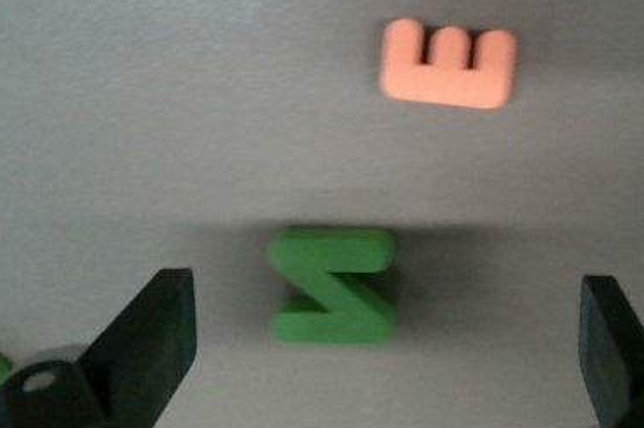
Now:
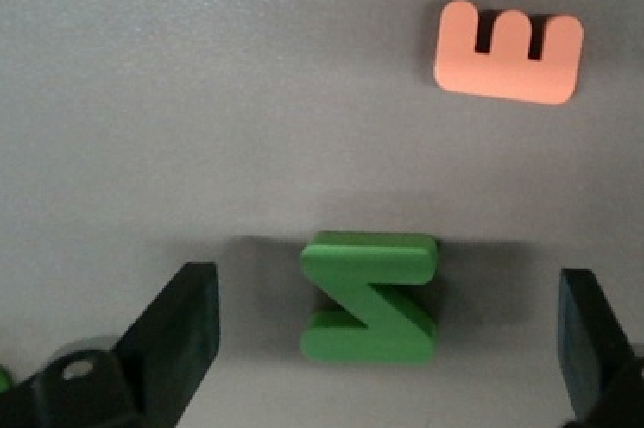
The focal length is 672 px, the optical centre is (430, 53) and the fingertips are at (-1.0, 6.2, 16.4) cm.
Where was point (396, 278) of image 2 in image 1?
[354, 267]
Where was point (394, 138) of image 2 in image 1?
[351, 142]
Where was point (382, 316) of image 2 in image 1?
[342, 301]
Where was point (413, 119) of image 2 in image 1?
[367, 125]
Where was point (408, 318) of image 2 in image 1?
[366, 303]
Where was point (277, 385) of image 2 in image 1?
[250, 366]
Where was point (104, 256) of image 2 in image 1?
[95, 253]
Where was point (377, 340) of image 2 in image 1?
[339, 323]
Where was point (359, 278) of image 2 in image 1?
[322, 268]
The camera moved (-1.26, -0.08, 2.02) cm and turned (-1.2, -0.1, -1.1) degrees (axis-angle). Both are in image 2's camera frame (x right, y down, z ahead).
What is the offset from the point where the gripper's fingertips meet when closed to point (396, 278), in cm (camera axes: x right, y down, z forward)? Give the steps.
Match in image 1: (354, 267)
Lens distortion: small
With the camera's turn undone = (354, 267) rotated by (1.2, 0.1, 1.1) degrees = (352, 250)
Parallax in x = 352 − 396 = -44 px
Pixels from centre = 352 − 430 = -78 px
Depth = (focal length × move right − pixels from centre × move ahead) ÷ parallax = (672 × (-1.26) − (-78) × 2.02) ÷ (-44) = (-846.72 − (-157.56)) ÷ (-44) = -689.16 ÷ (-44) = 15.7 cm
Right of the camera = (x − centre x) × depth ÷ focal length = (396 − 430) × 15.7 ÷ 672 = -0.8 cm
Down from the camera = (y − centre y) × depth ÷ focal length = (278 − 53) × 15.7 ÷ 672 = 5.3 cm
Offset = (right, down, depth) − fingertips = (-0.8, 5.3, 15.7) − (-1.0, 6.2, 16.4) = (0.2, -0.9, -0.7) cm
Would closing now pinch that exact spot? yes
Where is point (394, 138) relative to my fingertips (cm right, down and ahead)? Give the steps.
Match in image 1: (351, 142)
Lens distortion: small
With the camera's turn undone = (351, 142) rotated by (1.2, 0.1, 1.1) degrees = (351, 126)
Parallax in x = 351 − 394 = -43 px
Pixels from centre = 351 − 430 = -79 px
Depth = (focal length × move right − pixels from centre × move ahead) ÷ parallax = (672 × (-1.26) − (-79) × 2.02) ÷ (-43) = (-846.72 − (-159.58)) ÷ (-43) = -687.14 ÷ (-43) = 16.0 cm
Right of the camera = (x − centre x) × depth ÷ focal length = (394 − 430) × 16.0 ÷ 672 = -0.9 cm
Down from the camera = (y − centre y) × depth ÷ focal length = (138 − 53) × 16.0 ÷ 672 = 2.0 cm
Offset = (right, down, depth) − fingertips = (-0.9, 2.0, 16.0) − (-1.0, 6.2, 16.4) = (0.1, -4.2, -0.4) cm
Would closing now pinch that exact spot? no
